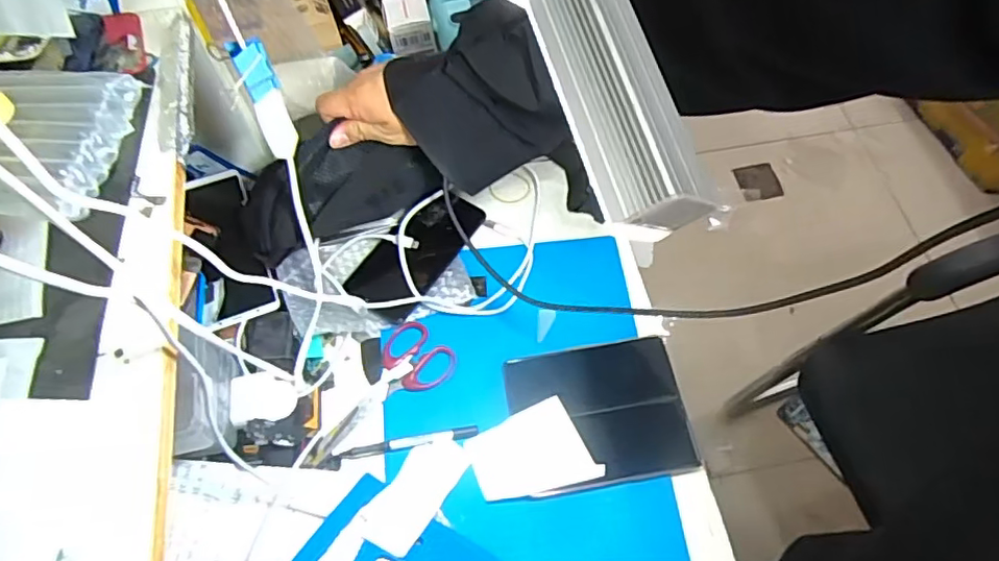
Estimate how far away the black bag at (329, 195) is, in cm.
59.4
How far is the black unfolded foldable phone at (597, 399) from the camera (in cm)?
57.1
